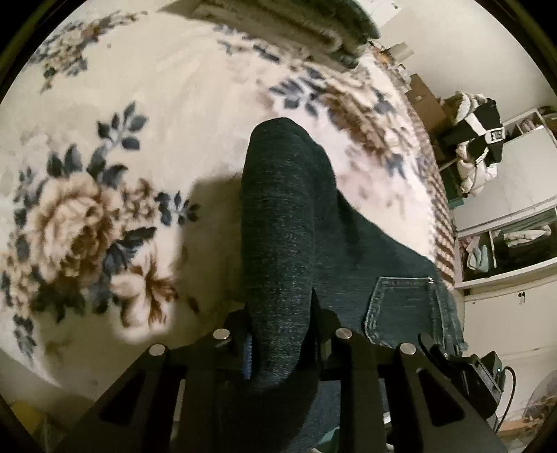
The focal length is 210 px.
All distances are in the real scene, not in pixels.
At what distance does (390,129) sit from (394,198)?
0.174m

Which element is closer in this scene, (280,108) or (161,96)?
(161,96)

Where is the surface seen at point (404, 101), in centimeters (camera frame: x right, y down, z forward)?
(42.3, -45.4, 51.9)

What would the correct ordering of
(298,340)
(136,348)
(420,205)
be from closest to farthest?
1. (298,340)
2. (136,348)
3. (420,205)

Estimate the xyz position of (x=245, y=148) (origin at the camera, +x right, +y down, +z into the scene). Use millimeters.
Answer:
(-32, -84, 193)

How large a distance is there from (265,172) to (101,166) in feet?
0.507

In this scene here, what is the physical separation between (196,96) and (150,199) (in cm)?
11.2

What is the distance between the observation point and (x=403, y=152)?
1.154 ft

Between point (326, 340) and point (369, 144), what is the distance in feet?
0.994

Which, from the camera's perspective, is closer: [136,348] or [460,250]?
[136,348]

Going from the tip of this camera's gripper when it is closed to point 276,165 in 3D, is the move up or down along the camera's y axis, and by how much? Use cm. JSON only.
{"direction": "up", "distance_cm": 7.0}

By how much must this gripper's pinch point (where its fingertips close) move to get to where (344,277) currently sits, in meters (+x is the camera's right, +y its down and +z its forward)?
(0.063, 0.005, 0.066)

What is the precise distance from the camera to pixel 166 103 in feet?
0.511

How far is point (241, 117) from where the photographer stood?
19.2cm

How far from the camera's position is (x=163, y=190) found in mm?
160

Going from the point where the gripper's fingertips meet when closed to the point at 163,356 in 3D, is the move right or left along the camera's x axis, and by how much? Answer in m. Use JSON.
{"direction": "left", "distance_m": 0.042}

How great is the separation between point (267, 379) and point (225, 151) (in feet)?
0.598

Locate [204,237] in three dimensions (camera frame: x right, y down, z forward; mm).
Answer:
(-63, 0, 174)

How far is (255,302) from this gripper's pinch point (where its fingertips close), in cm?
4.6

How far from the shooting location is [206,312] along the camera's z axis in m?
0.162

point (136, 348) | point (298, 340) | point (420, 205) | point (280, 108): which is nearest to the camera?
point (298, 340)

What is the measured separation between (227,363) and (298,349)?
0.031m

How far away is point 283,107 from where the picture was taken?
0.710ft

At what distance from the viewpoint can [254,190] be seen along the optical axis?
0.101m

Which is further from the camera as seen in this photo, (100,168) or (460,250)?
(460,250)

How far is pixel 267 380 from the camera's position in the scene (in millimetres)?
76

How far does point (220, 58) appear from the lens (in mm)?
187
